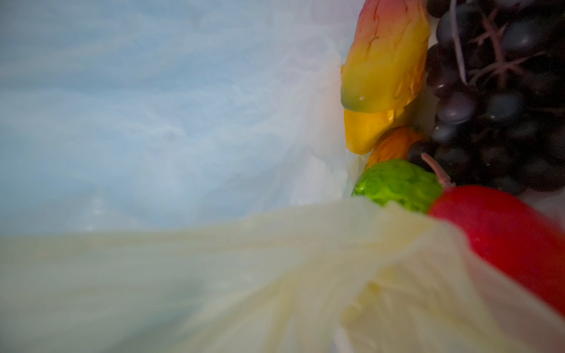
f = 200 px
### Is it pixel (x=451, y=165) or pixel (x=517, y=99) that's closer to the camera?
pixel (x=517, y=99)

### Work out how far pixel (x=392, y=62) is from the camera's viewpoint. Round it.
about 5 inches

### I want to know how far pixel (x=413, y=155) is from the camera. Round it.
about 5 inches

### How far off is pixel (x=167, y=339) from whoever took this picture? Round it.
about 3 inches

### Distance between pixel (x=413, y=155) and pixel (x=167, y=339) please
Round it.
about 6 inches

